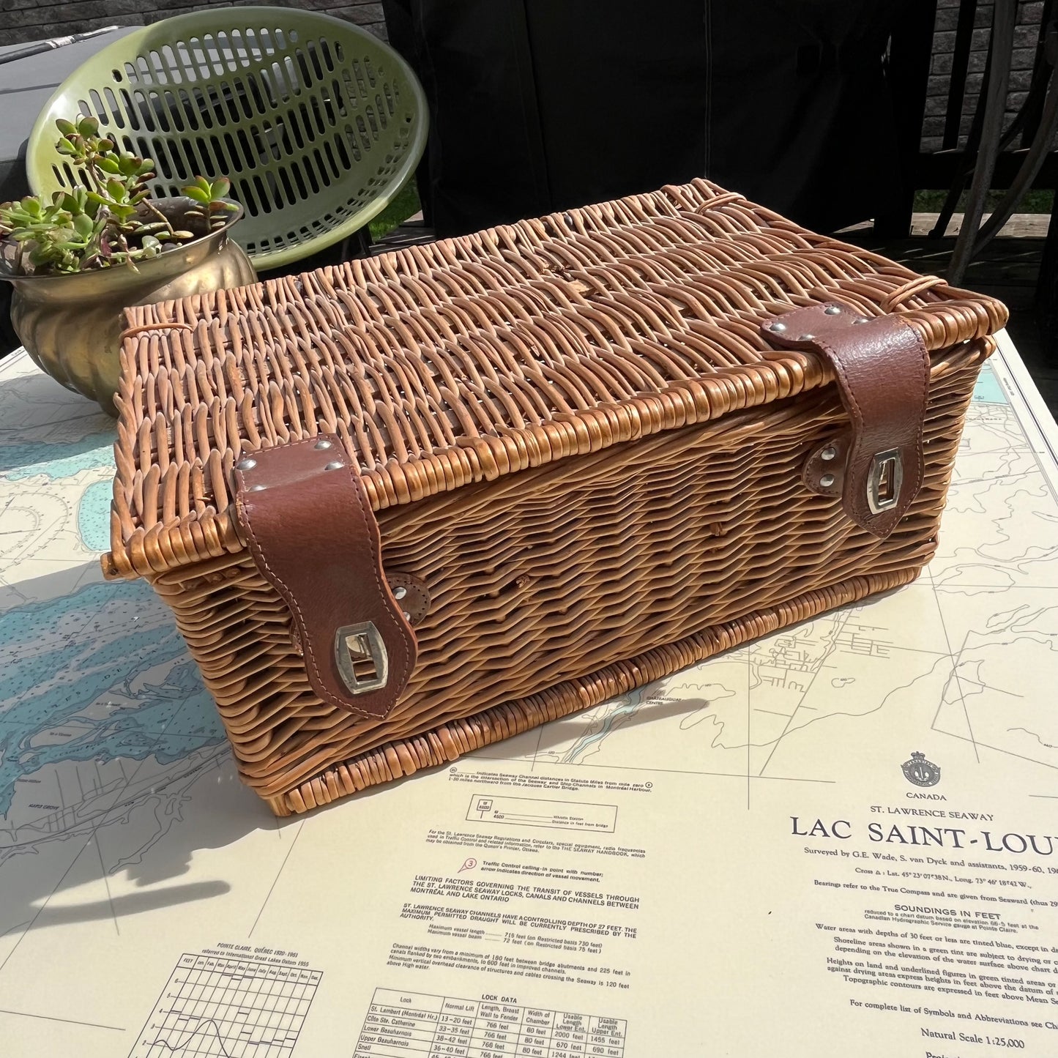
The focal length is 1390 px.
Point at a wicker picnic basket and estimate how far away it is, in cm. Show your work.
Position in the image: (529, 472)
Edges: (110, 573), (986, 351)
Apparent size = √((986 - 110)² + (573 - 351)²) = 904 px
Actual size ≈ 40.2 cm
Depth = focal length × actual size / apparent size = 1390 × 40.2 / 904 = 61.8 cm
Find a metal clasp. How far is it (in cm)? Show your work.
Position in the image: (361, 655)
Edges: (352, 624), (370, 691)
Apparent size = √((370 - 352)² + (691 - 624)²) = 69 px
Actual size ≈ 2.8 cm
Depth = focal length × actual size / apparent size = 1390 × 2.8 / 69 = 56.4 cm
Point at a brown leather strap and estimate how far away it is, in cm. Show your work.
Position in the image: (328, 572)
Edges: (277, 446), (383, 715)
Apparent size = √((383 - 277)² + (715 - 446)²) = 289 px
Actual size ≈ 11.5 cm
Depth = focal length × actual size / apparent size = 1390 × 11.5 / 289 = 55.3 cm
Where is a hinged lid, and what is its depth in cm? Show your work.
Position in the image: (485, 358)
Edges: (123, 434), (993, 301)
Apparent size = √((993 - 123)² + (434 - 301)²) = 880 px
Actual size ≈ 40.8 cm
Depth = focal length × actual size / apparent size = 1390 × 40.8 / 880 = 64.4 cm
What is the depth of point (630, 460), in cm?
58.6
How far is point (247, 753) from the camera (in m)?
0.590
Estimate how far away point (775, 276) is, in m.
0.670
